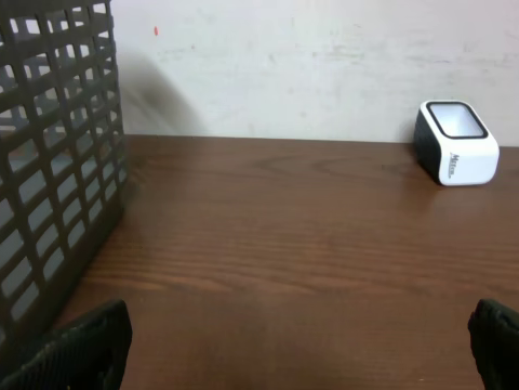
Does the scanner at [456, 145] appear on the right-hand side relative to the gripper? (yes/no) Yes
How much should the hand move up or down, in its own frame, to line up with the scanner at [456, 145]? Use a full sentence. For the arm to point straight at the scanner at [456, 145], its up/down shift in the gripper's frame is 72 mm down.
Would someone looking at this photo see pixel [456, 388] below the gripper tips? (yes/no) Yes.
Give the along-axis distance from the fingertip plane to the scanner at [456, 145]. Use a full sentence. In the pointing direction, the distance still to close between the jaws and the scanner at [456, 145] is 374 mm.
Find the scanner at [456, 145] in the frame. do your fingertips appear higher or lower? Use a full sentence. The fingertips are lower in the frame.
